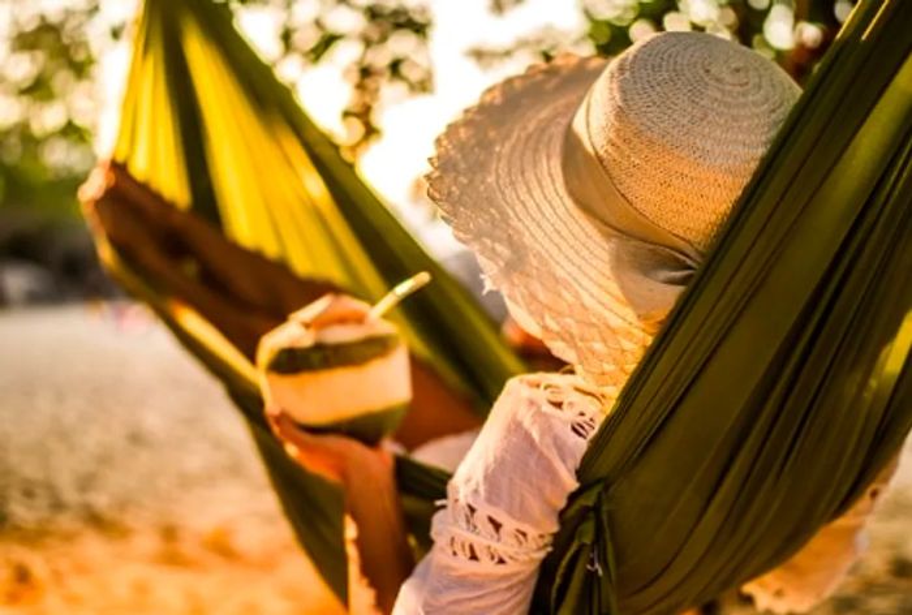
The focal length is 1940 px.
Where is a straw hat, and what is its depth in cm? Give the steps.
Pixel: (607, 184)
Opposite edges: (498, 288), (745, 48)
Span in pixels = sqrt((745 - 498)^2 + (288 - 48)^2) = 344 px
Actual span ≈ 29.7 cm
Depth = focal length * actual span / span in pixels = 1940 * 29.7 / 344 = 167.5 cm
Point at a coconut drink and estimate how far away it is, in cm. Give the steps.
Pixel: (339, 370)
Opposite edges: (259, 377), (408, 364)
Span in pixels = sqrt((408 - 259)^2 + (377 - 364)^2) = 150 px
Actual span ≈ 14.6 cm
Depth = focal length * actual span / span in pixels = 1940 * 14.6 / 150 = 188.8 cm
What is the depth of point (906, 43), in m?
1.584
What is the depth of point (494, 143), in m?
1.857
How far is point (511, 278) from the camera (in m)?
1.684
